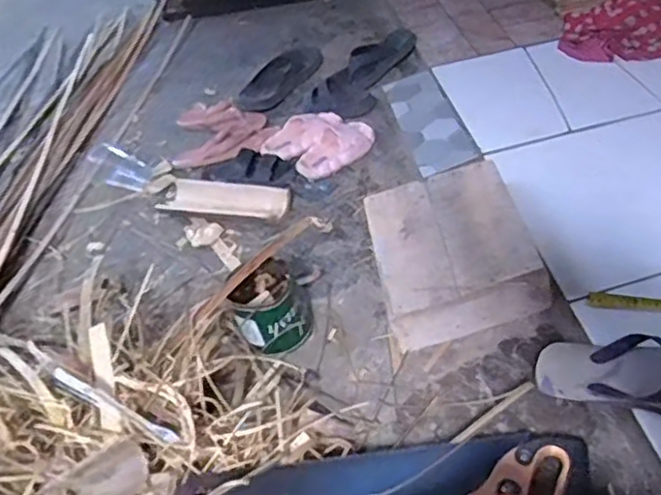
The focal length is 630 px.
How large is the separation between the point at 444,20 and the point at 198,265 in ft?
3.049

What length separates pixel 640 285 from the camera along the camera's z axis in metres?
0.848

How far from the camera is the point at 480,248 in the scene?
0.901m

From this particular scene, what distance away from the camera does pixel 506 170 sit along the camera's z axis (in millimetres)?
1029

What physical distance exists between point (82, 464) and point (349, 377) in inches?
12.69

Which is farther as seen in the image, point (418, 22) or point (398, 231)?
point (418, 22)

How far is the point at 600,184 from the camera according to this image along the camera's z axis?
1013 mm

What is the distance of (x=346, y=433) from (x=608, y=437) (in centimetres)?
33.4

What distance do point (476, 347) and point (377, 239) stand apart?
0.746 ft

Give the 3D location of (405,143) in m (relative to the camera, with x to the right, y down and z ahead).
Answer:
(0.152, -0.208, 1.259)

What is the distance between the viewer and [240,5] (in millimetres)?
1790

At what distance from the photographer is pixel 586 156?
1.064 m

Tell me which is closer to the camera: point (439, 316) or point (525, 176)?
point (439, 316)

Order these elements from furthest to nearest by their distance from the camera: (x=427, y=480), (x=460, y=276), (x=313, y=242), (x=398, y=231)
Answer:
1. (x=313, y=242)
2. (x=398, y=231)
3. (x=460, y=276)
4. (x=427, y=480)

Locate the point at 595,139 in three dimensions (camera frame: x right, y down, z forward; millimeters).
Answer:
(493, -201, 1099)

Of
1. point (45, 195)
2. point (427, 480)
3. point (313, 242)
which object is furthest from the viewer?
point (45, 195)

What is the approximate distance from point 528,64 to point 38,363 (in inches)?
40.84

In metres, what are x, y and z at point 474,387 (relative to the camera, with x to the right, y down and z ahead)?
(0.196, 0.191, 0.851)

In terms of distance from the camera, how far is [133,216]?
132.4 cm

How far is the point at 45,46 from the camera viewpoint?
1902 millimetres

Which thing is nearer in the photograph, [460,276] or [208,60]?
[460,276]

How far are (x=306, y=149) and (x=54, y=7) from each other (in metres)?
1.271

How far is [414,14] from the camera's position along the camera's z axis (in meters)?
1.666
